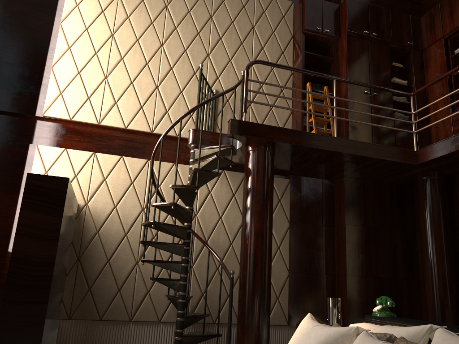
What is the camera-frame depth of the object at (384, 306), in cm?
265.8
